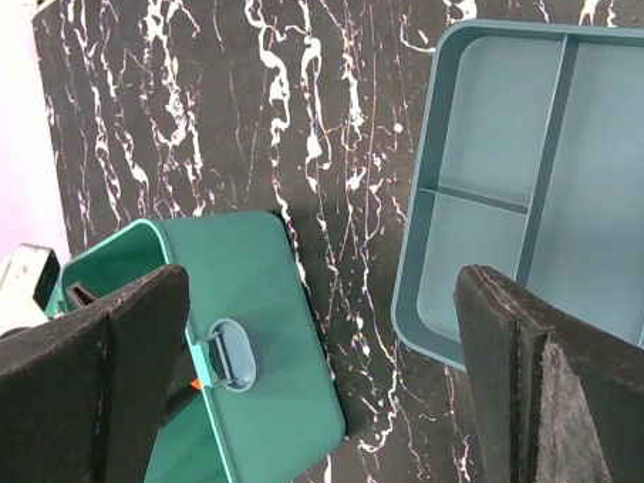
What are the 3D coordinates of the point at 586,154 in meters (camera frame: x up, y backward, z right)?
(0.051, -0.315, 0.154)

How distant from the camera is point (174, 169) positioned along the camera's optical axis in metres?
0.564

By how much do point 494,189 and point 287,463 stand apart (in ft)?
0.779

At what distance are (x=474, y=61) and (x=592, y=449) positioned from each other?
0.319 m

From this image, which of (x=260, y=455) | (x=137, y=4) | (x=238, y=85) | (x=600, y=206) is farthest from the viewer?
(x=137, y=4)

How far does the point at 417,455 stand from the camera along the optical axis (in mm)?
423

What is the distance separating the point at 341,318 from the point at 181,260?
0.453 ft

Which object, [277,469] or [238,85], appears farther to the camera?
[238,85]

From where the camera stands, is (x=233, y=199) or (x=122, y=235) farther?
(x=233, y=199)

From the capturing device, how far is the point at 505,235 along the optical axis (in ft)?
1.157

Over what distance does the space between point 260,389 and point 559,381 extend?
335 mm

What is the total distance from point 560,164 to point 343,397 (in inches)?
9.97

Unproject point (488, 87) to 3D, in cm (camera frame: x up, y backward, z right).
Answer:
(9.8, -34.6, 10.6)

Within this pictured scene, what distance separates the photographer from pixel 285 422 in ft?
1.335

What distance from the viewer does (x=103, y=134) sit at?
63.8 cm

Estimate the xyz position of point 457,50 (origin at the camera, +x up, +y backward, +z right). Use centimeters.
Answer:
(12.2, -34.6, 8.6)

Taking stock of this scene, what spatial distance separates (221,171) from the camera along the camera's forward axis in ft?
1.704

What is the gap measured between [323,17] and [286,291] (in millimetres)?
216

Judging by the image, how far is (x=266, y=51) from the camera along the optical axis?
46.5 cm

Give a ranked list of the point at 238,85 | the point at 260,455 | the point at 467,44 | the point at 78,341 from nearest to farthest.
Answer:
1. the point at 78,341
2. the point at 467,44
3. the point at 260,455
4. the point at 238,85

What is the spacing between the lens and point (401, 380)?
422mm

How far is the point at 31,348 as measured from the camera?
89mm

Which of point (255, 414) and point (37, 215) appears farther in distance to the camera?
point (37, 215)
